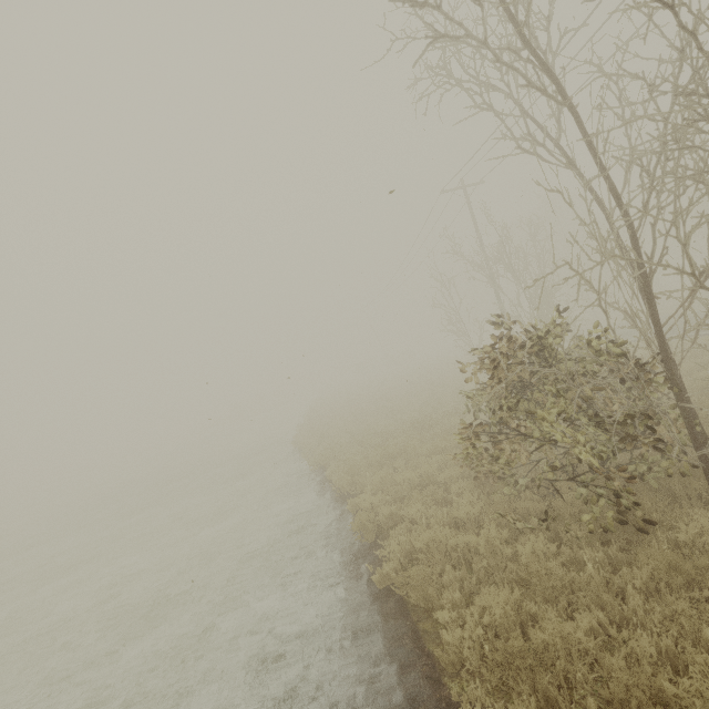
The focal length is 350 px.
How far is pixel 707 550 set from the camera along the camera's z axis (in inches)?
174

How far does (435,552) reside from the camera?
5.89 m

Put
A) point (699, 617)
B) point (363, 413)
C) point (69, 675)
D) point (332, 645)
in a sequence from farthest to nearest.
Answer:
point (363, 413), point (69, 675), point (332, 645), point (699, 617)

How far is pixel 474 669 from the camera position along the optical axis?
13.5ft

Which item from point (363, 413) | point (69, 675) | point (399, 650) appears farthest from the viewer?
point (363, 413)

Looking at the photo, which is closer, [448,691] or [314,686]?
[448,691]

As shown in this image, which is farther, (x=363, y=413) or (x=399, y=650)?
(x=363, y=413)

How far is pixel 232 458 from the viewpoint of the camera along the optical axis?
24.3m

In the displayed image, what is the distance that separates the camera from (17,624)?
1002 cm

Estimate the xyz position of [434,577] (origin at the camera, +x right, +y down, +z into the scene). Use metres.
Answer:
(1.16, 3.22, 5.12)

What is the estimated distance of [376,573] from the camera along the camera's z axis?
6215mm

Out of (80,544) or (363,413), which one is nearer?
(80,544)

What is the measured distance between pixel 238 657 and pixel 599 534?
20.4 ft

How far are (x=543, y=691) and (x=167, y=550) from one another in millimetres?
12112

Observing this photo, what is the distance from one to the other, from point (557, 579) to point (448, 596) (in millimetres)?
1451

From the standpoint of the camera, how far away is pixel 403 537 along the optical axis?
22.9 feet

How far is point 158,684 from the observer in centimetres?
610

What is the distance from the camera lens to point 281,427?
3309 cm

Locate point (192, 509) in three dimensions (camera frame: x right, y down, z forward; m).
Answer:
(-7.11, 6.77, 15.54)

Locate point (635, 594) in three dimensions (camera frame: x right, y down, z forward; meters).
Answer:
(3.21, 2.74, 4.05)

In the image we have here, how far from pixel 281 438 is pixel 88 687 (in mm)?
19735

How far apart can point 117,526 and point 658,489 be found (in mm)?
19854
